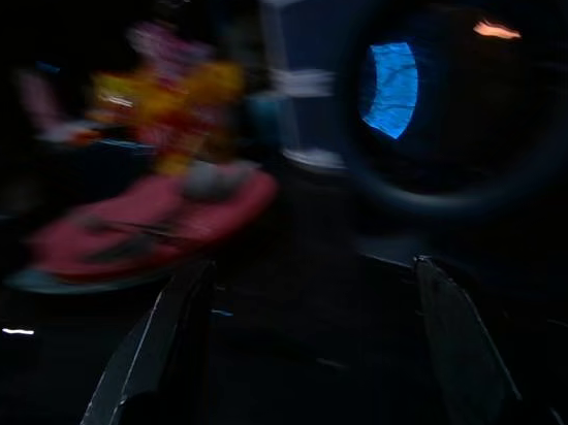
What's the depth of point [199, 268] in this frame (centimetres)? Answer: about 10.0 centimetres
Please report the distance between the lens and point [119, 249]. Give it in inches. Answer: about 13.4 inches
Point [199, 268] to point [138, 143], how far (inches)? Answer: about 23.0 inches
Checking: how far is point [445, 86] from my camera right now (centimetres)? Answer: about 23.9 centimetres
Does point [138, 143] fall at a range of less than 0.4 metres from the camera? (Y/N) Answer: N
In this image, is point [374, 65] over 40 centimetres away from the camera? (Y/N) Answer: N
